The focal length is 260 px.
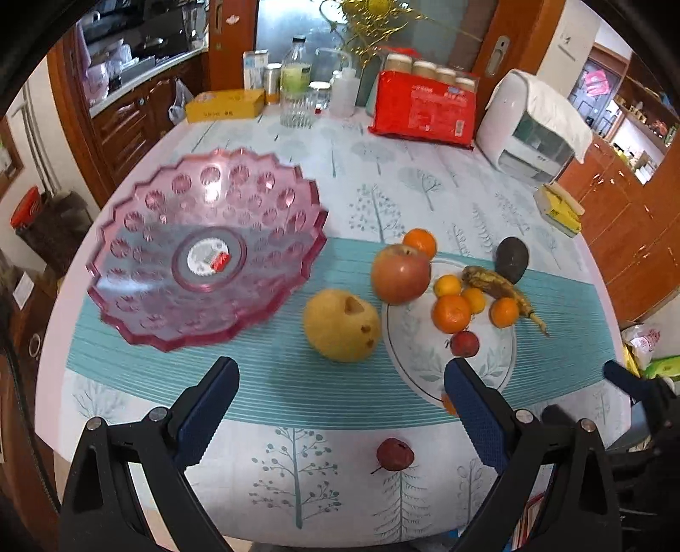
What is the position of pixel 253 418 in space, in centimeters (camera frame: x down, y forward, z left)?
(12.1, 21.2, 7.9)

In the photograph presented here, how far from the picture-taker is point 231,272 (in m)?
0.282

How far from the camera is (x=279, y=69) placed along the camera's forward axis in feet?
1.488

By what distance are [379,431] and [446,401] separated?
0.077 m

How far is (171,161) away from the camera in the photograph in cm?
37.6

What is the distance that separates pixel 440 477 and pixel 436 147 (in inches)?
25.18

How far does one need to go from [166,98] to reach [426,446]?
199.3 centimetres

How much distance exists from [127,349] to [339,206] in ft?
1.100

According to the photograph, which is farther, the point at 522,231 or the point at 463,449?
the point at 522,231

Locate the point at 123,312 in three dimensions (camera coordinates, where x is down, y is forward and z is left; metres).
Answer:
(0.023, 0.184, 0.203)

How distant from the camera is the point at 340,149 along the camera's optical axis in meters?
0.450

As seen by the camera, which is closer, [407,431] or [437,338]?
[407,431]

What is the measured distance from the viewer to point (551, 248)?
43.0cm

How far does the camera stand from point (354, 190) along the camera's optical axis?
38.9cm

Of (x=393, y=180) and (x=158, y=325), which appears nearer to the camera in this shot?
(x=158, y=325)

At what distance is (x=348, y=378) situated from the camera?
0.247 metres

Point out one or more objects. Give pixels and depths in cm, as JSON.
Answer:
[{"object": "spotted banana", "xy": [497, 285], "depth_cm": 30.3}, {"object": "white appliance", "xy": [531, 127], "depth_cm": 41.0}, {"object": "yellow pear", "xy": [341, 325], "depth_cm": 21.3}, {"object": "small red fruit", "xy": [464, 343], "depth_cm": 25.9}, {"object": "red package", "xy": [422, 111], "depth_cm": 45.7}, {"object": "teal runner", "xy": [297, 382], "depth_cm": 23.7}]

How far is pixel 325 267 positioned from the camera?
30.8 centimetres
